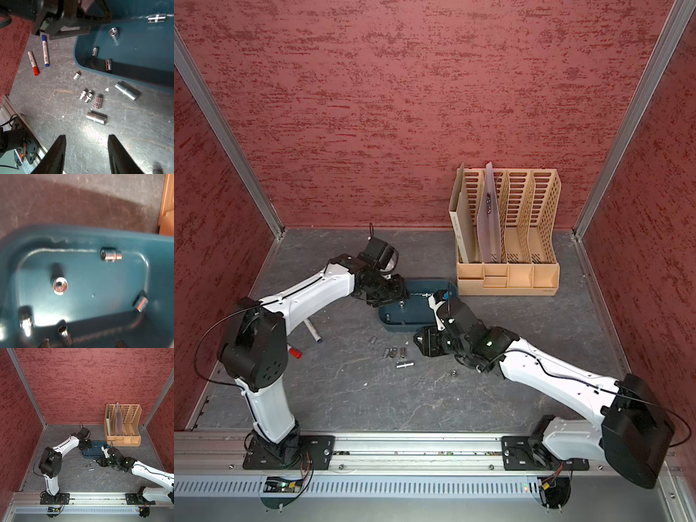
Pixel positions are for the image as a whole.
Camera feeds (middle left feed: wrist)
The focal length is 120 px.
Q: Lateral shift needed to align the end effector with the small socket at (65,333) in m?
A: left: 0.024 metres
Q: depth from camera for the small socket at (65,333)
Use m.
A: approx. 0.171 metres
